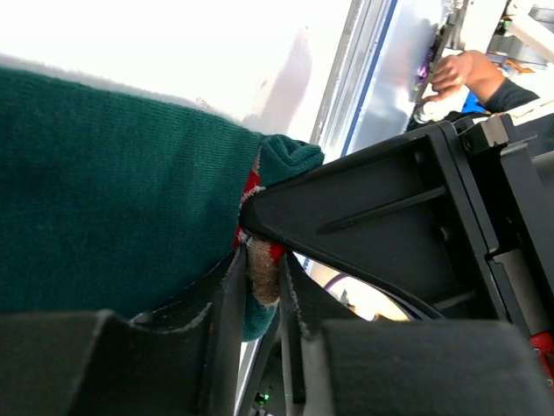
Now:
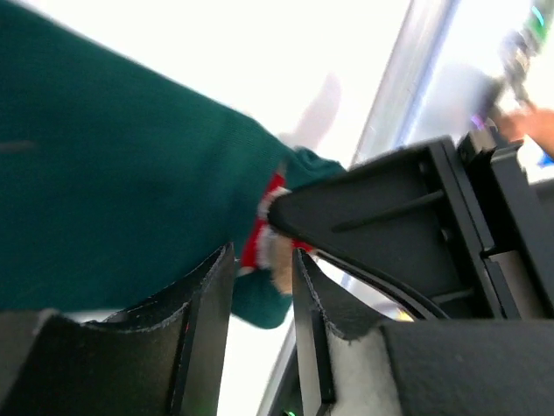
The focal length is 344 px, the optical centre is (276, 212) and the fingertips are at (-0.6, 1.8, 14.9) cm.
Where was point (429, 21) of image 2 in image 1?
out of view
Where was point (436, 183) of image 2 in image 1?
[436, 176]
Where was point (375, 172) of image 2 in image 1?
[363, 162]
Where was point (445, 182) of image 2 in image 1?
[448, 177]
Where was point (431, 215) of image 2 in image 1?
[425, 210]
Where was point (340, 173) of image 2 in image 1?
[323, 165]
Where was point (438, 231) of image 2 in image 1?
[434, 228]
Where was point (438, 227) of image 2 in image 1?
[435, 223]
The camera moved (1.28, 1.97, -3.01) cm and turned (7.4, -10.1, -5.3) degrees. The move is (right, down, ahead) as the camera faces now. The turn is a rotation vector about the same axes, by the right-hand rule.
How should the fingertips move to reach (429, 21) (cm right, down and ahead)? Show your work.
In image 1: out of view, so can't triangulate
Estimated depth ≈ 25.9 cm
Right of the camera ≈ 11.7 cm
Down from the camera ≈ -14.6 cm
Offset = (right, down, depth) - fingertips = (11.7, -14.6, 25.9) - (-0.6, 1.8, 14.9) = (12.3, -16.4, 11.0) cm
If I closed now, would that point be between the fingertips? no
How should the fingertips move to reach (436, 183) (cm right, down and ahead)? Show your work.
In image 1: (436, 176)
Lens distortion: small
With the camera's turn undone = (436, 176) rotated by (-7.4, 10.1, 5.3) degrees = (518, 239)
Shift in x = 518 - 436 = 82 px
Pixels from centre = 518 - 276 = 242 px
Depth = (focal length * move right - pixels from centre * move ahead) / shift = (344 * 1.28 - 242 * (-3.01)) / 82 = (440.32 - (-728.42)) / 82 = 1168.74 / 82 = 14.3 cm
Right of the camera = (x - centre x) * depth / focal length = (436 - 276) * 14.3 / 344 = 6.7 cm
Down from the camera = (y - centre y) * depth / focal length = (183 - 212) * 14.3 / 344 = -1.2 cm
Offset = (right, down, depth) - fingertips = (6.7, -1.2, 14.3) - (-0.6, 1.8, 14.9) = (7.3, -3.0, -0.6) cm
If I closed now, would that point be between the fingertips? no
